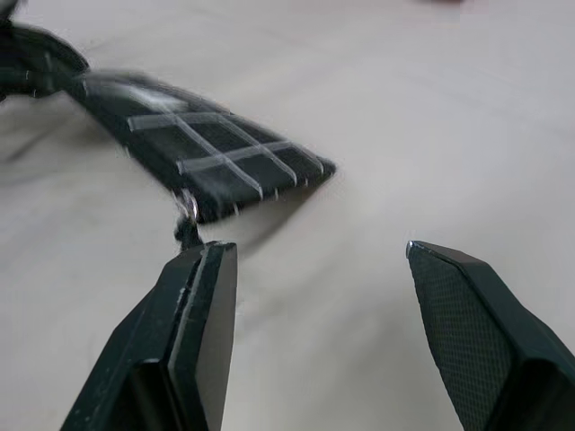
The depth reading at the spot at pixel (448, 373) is 7.8 cm.
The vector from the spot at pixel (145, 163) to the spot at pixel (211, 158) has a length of 3.2 cm.
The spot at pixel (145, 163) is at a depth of 17.0 cm.
